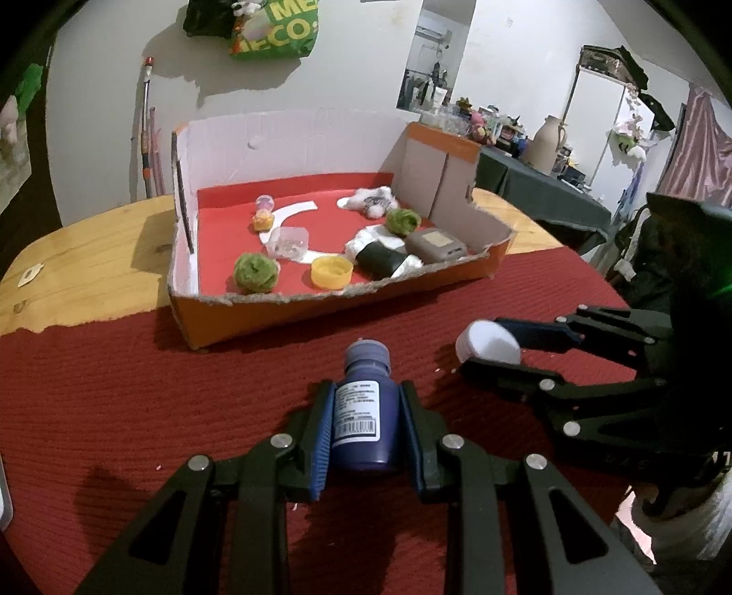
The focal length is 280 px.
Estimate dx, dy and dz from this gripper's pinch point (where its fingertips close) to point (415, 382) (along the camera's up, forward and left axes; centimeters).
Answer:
(-0.4, 3.3, -2.9)

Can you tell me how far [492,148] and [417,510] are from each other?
1451 mm

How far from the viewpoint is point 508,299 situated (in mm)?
243

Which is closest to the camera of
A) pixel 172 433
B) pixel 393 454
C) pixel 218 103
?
pixel 393 454

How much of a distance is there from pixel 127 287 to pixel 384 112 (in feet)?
4.340

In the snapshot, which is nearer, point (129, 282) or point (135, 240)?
point (129, 282)

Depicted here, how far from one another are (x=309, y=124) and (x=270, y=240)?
0.164m

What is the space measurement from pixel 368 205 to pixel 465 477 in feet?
0.953

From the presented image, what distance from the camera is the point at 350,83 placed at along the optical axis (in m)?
0.906

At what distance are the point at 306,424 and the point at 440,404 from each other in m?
0.093

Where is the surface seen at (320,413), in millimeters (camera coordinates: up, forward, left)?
(-33, 93, 16)

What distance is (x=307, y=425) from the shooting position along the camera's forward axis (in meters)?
0.087

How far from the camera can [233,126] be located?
8.56 inches

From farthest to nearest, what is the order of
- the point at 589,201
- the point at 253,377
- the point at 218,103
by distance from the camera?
the point at 589,201
the point at 218,103
the point at 253,377

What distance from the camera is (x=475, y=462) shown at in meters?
0.067

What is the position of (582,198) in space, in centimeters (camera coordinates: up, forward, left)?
(57.0, 95.7, -102.9)

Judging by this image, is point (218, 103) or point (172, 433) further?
point (218, 103)

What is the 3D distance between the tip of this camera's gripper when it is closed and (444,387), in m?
0.059

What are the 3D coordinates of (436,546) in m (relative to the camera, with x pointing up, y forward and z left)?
(-0.108, 0.097, -0.033)

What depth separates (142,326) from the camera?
14.9cm

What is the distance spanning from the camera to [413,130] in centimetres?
30.0

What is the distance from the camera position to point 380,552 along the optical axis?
0.094 meters

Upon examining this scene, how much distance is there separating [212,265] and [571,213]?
142.5 centimetres

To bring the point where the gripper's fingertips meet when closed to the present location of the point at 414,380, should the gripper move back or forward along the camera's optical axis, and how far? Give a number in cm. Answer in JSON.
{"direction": "forward", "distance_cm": 3.3}

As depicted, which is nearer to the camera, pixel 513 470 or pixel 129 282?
pixel 513 470

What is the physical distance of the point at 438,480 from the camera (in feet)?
0.221

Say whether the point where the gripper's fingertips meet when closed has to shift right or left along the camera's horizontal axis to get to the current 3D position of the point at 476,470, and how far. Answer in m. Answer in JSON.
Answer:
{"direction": "right", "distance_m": 0.030}
